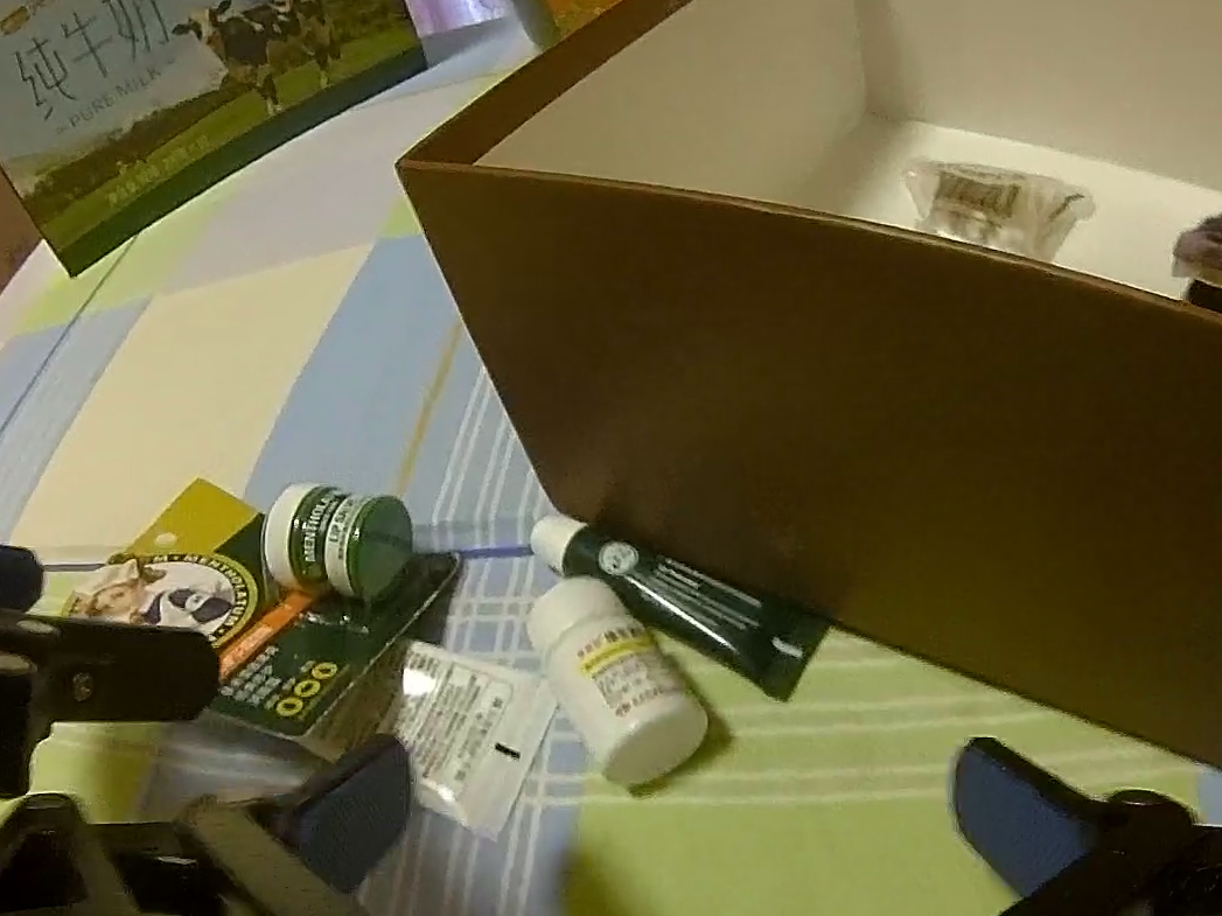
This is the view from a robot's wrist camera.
1. Which is at a greater distance from the camera, the white pill bottle near (x=635, y=711) or the brown box near (x=1153, y=516)? Reply in plain English.
Of the two, the white pill bottle near (x=635, y=711) and the brown box near (x=1153, y=516), the farther is the white pill bottle.
2. To pick up the white pill bottle near (x=635, y=711), how wide is it across, in mm? Reply in plain English.
The width across the white pill bottle near (x=635, y=711) works out to 26 mm.
3. how long is the thing, the white pill bottle near (x=635, y=711)
Use mm. Reply in plain English.
The real-world length of the white pill bottle near (x=635, y=711) comes to approximately 51 mm.
4. What's the 3D distance the white pill bottle near (x=635, y=711) to the brown box near (x=1153, y=516), in mm? Reply in plain English.
Going straight from the white pill bottle near (x=635, y=711) to the brown box near (x=1153, y=516) covers 111 mm.
